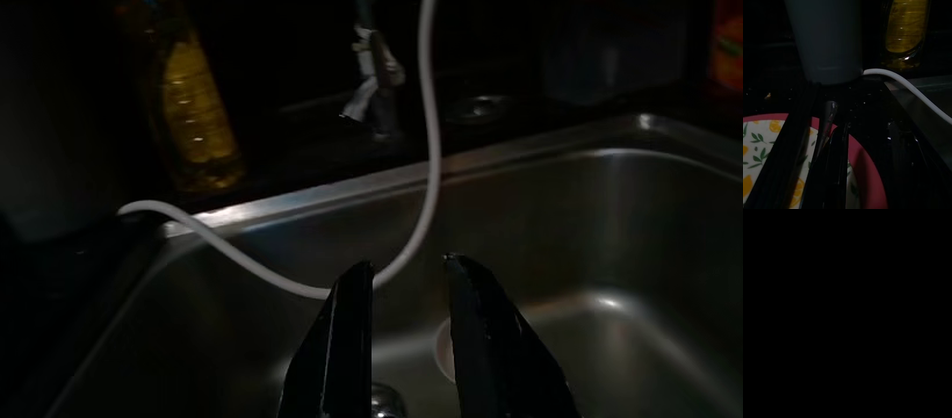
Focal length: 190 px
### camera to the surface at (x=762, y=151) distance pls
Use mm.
177

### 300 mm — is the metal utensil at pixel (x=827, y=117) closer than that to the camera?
yes

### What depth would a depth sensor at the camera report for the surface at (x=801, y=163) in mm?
160

